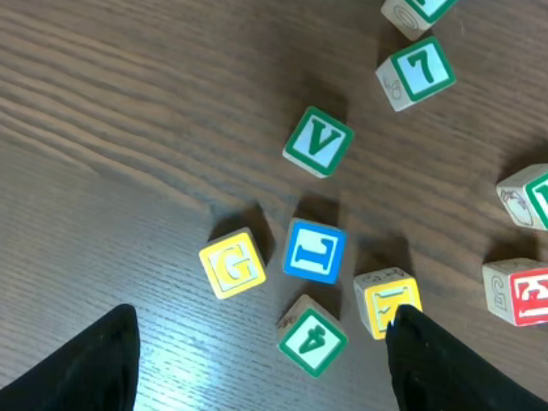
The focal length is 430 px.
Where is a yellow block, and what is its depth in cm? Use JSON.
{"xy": [233, 263], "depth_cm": 23.9}
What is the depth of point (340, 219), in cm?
26.9
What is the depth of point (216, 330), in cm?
26.8
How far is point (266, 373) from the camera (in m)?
0.268
